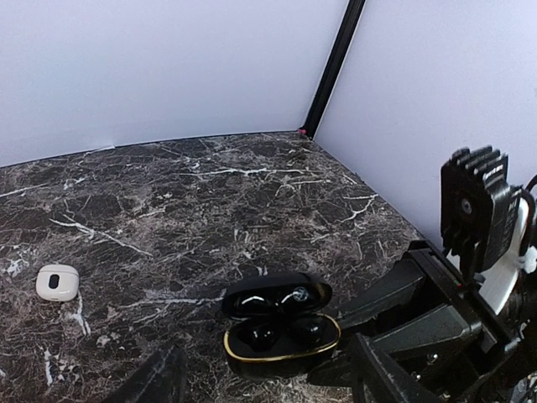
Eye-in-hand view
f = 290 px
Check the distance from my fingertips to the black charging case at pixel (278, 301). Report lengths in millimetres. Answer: about 36 millimeters
